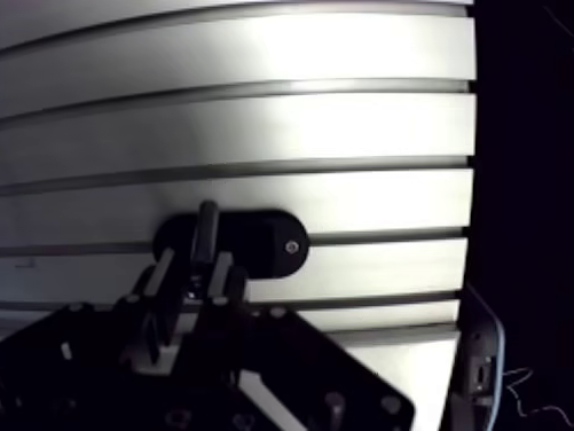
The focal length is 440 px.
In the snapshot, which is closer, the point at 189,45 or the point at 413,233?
the point at 189,45

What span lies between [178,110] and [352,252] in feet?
0.485

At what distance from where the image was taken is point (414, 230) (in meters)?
0.297

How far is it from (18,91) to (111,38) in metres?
0.080

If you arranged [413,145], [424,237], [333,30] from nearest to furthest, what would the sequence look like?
[333,30]
[413,145]
[424,237]

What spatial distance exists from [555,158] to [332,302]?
4.141ft

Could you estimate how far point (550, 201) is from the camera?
4.170ft

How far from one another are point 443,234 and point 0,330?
377 mm

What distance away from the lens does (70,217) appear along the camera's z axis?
28.7 centimetres

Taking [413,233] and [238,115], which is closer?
[238,115]

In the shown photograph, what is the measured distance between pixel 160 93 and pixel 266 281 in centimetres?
14.5

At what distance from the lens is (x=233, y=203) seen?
284 mm

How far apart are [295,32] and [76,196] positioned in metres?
0.183

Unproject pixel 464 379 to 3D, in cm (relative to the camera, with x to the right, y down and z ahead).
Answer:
(14.6, 13.3, 32.0)

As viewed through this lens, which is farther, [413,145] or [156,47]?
[413,145]

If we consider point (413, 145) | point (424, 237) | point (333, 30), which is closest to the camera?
point (333, 30)

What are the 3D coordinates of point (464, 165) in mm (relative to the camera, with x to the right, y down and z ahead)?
(121, -34, 281)

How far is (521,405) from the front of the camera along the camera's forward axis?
5.086 feet

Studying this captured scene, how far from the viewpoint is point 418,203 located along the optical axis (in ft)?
0.932

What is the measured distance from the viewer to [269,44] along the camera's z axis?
250 mm

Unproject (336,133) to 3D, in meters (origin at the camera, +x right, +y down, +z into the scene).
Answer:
(0.031, -0.051, 0.269)

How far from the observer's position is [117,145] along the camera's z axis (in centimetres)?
27.0

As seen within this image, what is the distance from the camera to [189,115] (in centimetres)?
26.5
